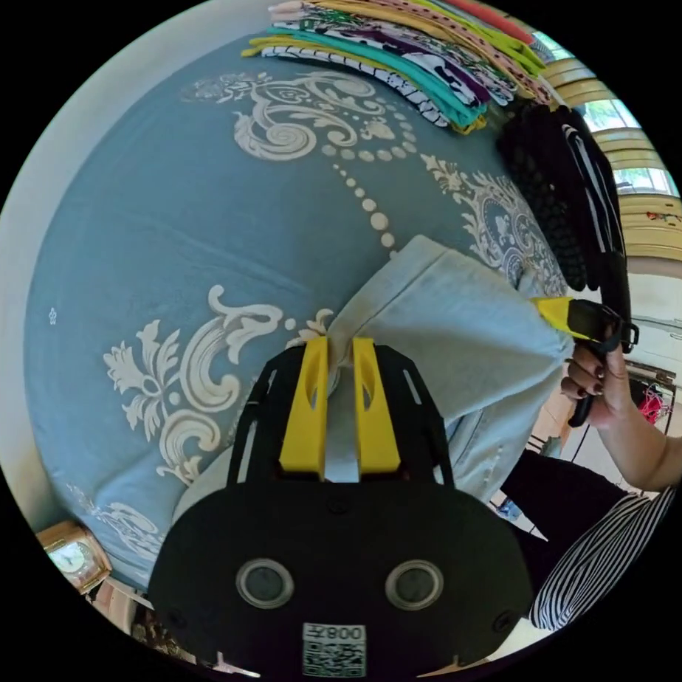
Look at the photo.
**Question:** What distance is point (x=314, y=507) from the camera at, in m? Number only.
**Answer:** 0.045

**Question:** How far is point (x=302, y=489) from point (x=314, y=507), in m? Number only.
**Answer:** 0.006

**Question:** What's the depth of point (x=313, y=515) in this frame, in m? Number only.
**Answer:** 0.044

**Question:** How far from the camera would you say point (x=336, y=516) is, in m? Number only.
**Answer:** 0.043

